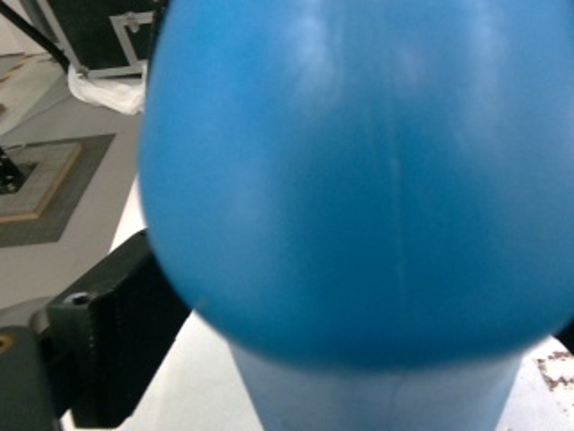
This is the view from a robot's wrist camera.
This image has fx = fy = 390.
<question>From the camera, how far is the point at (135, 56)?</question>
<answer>The point at (135, 56) sits about 1.774m away.</answer>
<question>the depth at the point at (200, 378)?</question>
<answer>0.191m, roughly.</answer>
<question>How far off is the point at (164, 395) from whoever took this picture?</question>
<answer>The depth is 0.188m.</answer>
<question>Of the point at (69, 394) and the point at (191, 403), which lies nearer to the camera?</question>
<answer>It looks like the point at (69, 394) is nearer.</answer>
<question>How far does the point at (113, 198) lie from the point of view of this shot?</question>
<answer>It's 1.374m away.</answer>
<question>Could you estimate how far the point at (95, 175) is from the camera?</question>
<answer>About 1.485m.</answer>
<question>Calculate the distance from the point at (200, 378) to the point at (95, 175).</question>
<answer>Around 1.465m.</answer>
